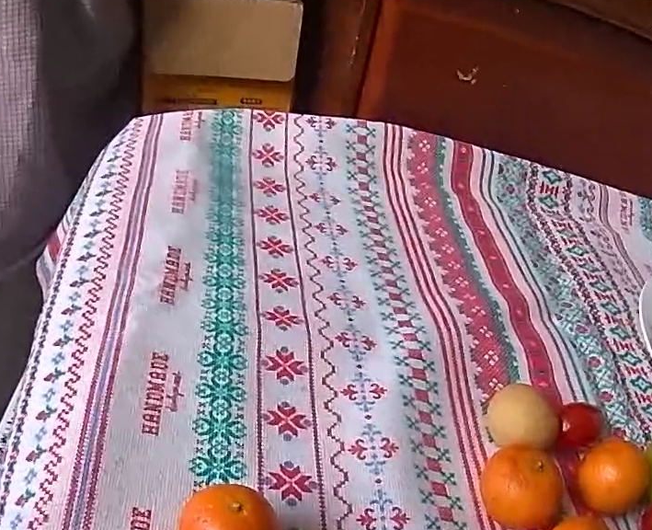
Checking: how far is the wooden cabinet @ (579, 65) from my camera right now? 43.5 cm
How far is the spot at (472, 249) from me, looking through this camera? 38.9 cm
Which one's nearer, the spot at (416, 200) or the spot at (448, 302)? The spot at (448, 302)
